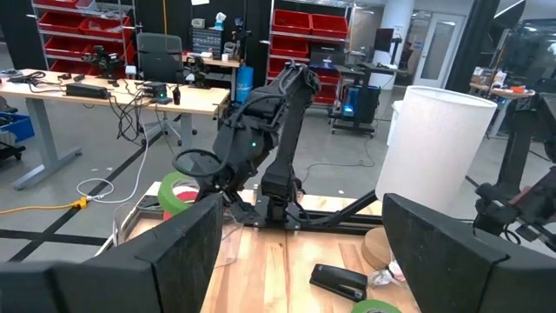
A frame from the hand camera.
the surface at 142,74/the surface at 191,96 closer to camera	the surface at 191,96
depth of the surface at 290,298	1.9 ft
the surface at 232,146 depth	1.5 ft
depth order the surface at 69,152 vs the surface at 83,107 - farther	the surface at 83,107
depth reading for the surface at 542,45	14.5 ft
